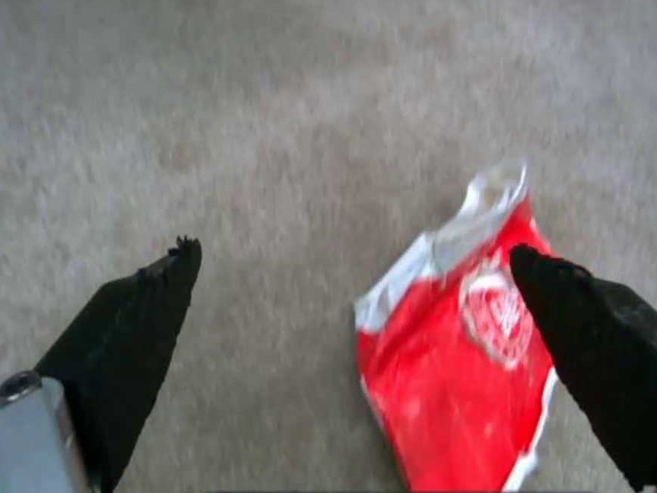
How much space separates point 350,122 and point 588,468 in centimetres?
21.4

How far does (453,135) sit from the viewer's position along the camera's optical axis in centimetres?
29.1

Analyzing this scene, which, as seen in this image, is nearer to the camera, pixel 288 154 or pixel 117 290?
pixel 117 290

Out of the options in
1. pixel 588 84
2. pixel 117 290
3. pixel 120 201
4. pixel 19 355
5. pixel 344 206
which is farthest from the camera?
pixel 588 84

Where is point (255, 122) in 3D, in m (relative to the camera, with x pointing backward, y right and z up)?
(-0.255, -0.050, 0.064)

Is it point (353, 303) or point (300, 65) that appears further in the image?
point (300, 65)

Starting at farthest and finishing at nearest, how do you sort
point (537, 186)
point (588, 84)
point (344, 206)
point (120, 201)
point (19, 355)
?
point (588, 84), point (537, 186), point (344, 206), point (120, 201), point (19, 355)

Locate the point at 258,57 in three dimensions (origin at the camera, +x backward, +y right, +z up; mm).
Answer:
(-285, -53, 109)

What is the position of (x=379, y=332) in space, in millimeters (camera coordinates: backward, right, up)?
(-172, 24, -30)

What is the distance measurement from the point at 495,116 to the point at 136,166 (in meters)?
0.27

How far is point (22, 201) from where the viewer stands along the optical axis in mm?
194

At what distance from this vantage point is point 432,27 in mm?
356

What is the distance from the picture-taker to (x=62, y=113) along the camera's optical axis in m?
0.22

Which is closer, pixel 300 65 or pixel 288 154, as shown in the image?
pixel 288 154

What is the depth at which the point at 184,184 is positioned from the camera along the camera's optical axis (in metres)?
0.22

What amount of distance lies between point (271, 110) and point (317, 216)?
7.4 centimetres

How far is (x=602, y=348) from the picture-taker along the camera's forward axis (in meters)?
0.09

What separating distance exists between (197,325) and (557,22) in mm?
446

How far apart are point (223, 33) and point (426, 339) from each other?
0.765ft

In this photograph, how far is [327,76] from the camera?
292mm

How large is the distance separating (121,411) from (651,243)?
35.3 cm

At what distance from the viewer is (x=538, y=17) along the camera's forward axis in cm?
40.8

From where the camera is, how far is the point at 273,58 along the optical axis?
0.29 m
